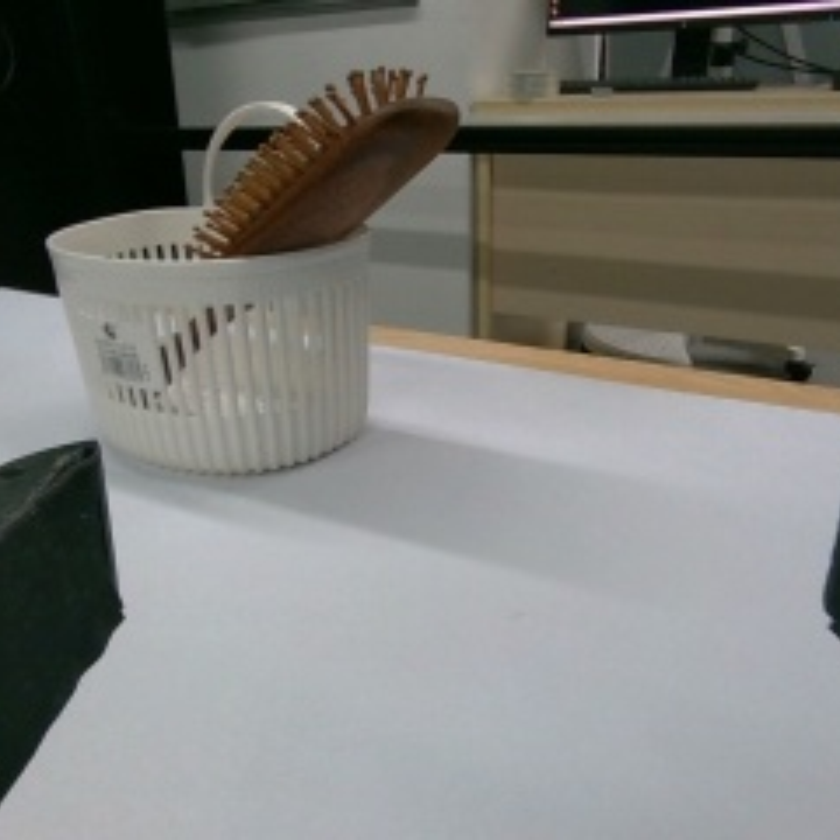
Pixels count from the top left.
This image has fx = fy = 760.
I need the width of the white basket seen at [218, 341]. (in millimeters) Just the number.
132
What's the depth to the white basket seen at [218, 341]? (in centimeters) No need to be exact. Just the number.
31
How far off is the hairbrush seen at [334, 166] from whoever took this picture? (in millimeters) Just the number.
284
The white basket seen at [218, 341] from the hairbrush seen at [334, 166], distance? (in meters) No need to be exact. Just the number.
0.09
